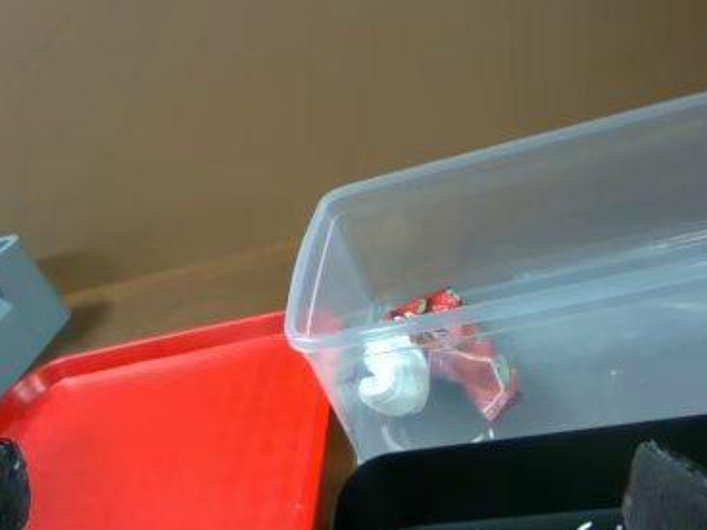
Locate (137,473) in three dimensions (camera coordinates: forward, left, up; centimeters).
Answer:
(39.5, 13.8, -13.3)

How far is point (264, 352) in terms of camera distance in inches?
18.59

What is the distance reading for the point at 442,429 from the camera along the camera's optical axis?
311mm

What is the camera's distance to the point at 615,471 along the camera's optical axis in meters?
0.272

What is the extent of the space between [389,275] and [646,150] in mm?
187

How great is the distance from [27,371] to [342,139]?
0.366 m

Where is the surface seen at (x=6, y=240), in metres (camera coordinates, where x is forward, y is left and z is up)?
(0.608, 0.348, 0.024)

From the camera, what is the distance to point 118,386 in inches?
19.34

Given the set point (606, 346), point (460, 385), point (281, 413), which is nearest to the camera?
point (606, 346)

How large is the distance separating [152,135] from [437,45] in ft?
0.931

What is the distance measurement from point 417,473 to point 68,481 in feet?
0.834

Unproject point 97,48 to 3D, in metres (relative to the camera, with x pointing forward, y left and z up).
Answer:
(0.561, 0.239, 0.201)

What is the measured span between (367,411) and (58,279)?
513 mm

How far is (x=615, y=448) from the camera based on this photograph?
0.268m

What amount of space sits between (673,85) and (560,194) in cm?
21.6

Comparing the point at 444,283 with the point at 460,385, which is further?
the point at 444,283

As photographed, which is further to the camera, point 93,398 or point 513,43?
point 513,43

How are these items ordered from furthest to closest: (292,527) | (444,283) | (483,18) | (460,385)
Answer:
(483,18)
(444,283)
(292,527)
(460,385)

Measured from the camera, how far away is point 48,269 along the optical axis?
0.688 metres

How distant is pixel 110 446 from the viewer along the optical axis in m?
0.427

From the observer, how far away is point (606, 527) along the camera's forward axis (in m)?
0.274

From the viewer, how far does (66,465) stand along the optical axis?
42.2 cm

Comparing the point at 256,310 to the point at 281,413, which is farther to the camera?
the point at 256,310
